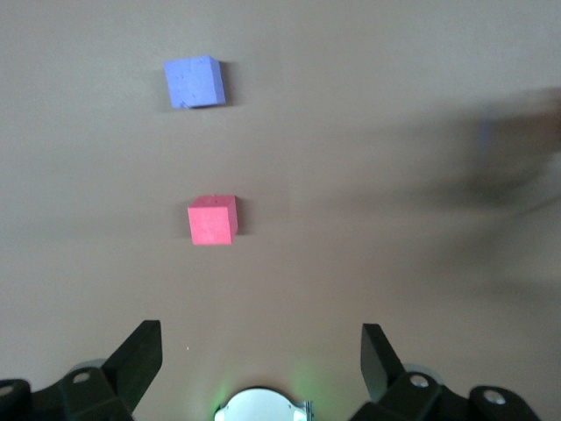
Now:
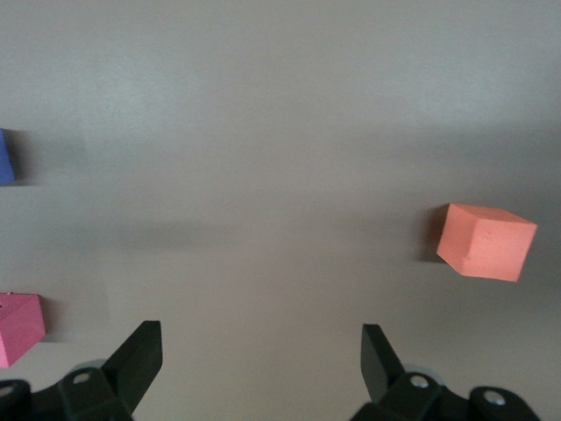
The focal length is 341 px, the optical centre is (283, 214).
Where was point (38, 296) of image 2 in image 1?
[234, 197]
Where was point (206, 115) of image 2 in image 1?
[379, 38]
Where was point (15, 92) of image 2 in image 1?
[232, 30]
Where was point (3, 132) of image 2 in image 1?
[220, 63]
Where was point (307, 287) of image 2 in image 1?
[449, 175]
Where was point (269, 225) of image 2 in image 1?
[422, 126]
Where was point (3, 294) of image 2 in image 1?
[210, 196]
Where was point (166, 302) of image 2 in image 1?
[336, 195]
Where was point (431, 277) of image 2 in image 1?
[550, 161]
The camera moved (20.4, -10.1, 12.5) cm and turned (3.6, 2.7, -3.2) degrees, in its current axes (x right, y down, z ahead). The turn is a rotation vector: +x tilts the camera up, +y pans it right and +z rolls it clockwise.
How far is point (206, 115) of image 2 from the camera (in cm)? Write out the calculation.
Same point in image 1: (379, 38)
Lens distortion: small
Without the rotation = (379, 38) rotated by (-3.6, -2.7, 3.2) degrees = (368, 71)
Shift in x = 368 − 206 = 162 px
Pixels from centre = 368 − 283 = 85 px
Depth = (focal length × move right − pixels from centre × move ahead) ÷ shift = (341 × 20.4 − 85 × 12.5) ÷ 162 = (6956.4 − 1062.5) ÷ 162 = 5893.9 ÷ 162 = 36.4 cm
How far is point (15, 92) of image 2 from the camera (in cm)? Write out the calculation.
Same point in image 1: (232, 30)
Lens distortion: small
Without the rotation = (232, 30) rotated by (-3.6, -2.7, 3.2) degrees = (227, 53)
Shift in x = 227 − 15 = 212 px
Pixels from centre = 227 − 283 = -56 px
Depth = (focal length × move right − pixels from centre × move ahead) ÷ shift = (341 × 20.4 − (-56) × 12.5) ÷ 212 = (6956.4 − (-700)) ÷ 212 = 7656.4 ÷ 212 = 36.1 cm
